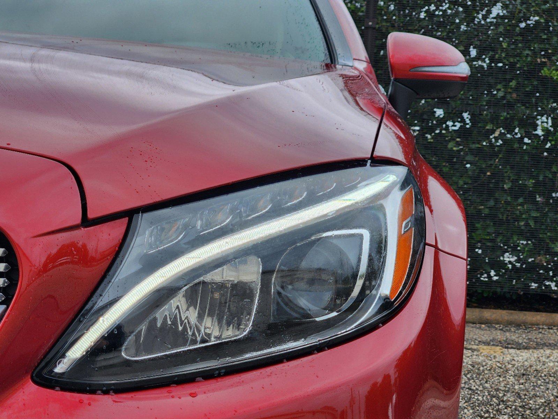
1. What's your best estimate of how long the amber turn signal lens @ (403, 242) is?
Somewhere around 16.5 cm.
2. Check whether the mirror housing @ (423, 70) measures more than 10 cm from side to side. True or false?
True.
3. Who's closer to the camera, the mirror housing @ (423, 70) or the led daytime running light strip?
Going with the led daytime running light strip.
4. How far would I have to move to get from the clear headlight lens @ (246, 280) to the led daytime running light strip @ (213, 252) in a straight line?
It's about 5.8 cm.
